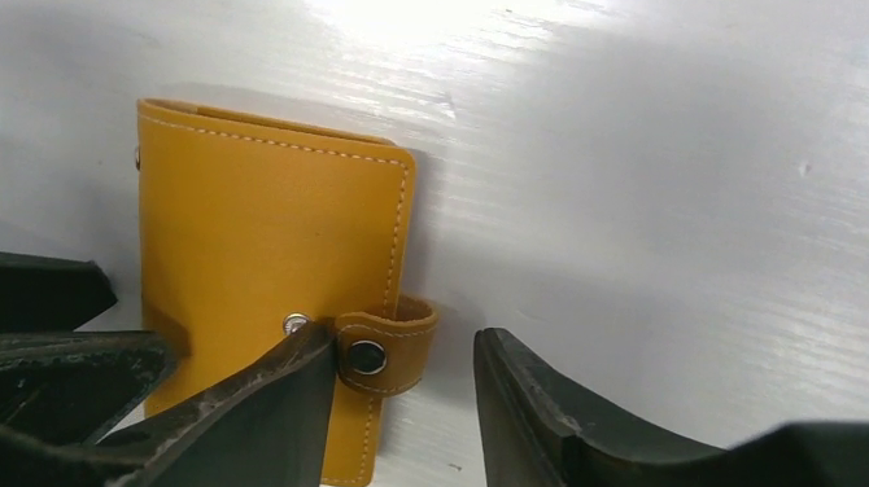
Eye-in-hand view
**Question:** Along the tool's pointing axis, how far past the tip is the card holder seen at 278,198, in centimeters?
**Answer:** 2.2 centimeters along the approach axis.

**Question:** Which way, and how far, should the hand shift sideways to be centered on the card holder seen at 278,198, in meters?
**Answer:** My estimate is 0.031 meters to the left.

